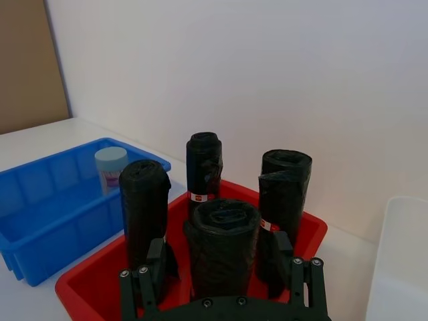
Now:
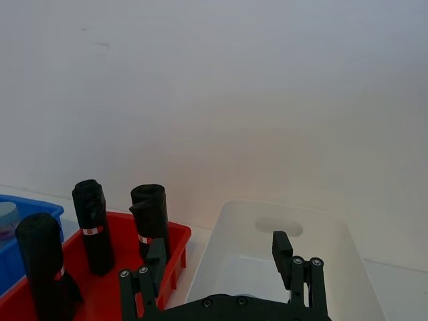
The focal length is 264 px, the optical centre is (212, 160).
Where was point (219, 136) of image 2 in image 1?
[394, 99]
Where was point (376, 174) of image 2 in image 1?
out of view
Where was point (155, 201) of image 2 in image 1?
[297, 174]
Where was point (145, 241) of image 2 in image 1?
[267, 228]
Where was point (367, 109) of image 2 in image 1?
out of view
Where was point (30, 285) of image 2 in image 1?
[127, 244]
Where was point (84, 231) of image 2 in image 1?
[192, 195]
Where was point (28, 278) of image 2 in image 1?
[125, 235]
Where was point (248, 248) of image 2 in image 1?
[410, 274]
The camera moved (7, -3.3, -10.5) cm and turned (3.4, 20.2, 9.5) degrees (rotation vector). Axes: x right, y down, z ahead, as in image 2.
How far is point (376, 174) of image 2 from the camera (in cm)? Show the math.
Same point in image 1: out of view, so can't triangulate
Estimated depth ~ 41.9 cm
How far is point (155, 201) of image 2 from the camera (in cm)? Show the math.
Same point in image 1: (297, 174)
Lens distortion: small
Without the rotation = (297, 174) rotated by (-3.4, -20.2, -9.5) degrees = (204, 183)
Parallax in x = 204 - 155 = 49 px
Pixels from centre = 204 - 212 = -8 px
Depth = (focal length * move right - pixels from centre * move ahead) / parallax = (264 * 7 - (-8) * (-10.5)) / 49 = (1848 - 84) / 49 = 1764 / 49 = 36.0 cm
